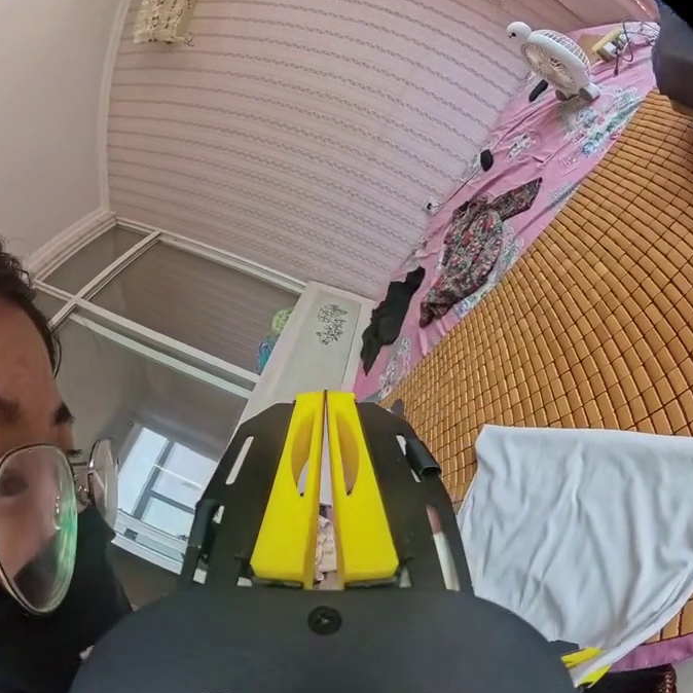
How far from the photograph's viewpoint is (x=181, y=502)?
1.016 meters

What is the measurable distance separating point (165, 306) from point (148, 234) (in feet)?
2.615

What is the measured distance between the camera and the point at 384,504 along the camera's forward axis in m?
0.066

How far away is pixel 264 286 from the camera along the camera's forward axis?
209.8 cm

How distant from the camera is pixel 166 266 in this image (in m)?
1.816

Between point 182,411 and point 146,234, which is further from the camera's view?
point 146,234

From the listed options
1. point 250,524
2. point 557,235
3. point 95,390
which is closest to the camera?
point 250,524

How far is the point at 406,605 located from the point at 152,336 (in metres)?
1.690

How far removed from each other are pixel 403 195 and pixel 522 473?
1.629 meters

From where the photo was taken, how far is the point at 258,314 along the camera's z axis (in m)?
1.919

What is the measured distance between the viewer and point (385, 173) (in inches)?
60.33

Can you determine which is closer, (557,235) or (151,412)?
(557,235)

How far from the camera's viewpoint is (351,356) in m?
1.664

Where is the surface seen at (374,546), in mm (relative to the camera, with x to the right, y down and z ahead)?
(7, 45, 56)

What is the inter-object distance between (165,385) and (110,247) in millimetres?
1318

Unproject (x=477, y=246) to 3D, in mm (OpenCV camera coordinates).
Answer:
(415, -328, 856)

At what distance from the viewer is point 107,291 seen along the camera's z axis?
147.2 centimetres

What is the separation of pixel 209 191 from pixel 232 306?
0.829 metres

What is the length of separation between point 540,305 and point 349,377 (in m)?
1.134

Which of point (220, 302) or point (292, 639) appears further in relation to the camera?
point (220, 302)

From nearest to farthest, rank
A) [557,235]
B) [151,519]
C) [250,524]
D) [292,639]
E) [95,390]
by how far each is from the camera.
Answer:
1. [292,639]
2. [250,524]
3. [557,235]
4. [151,519]
5. [95,390]

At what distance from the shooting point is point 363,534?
0.192 feet

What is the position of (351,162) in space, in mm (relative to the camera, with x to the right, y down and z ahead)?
(40, -1065, 1518)
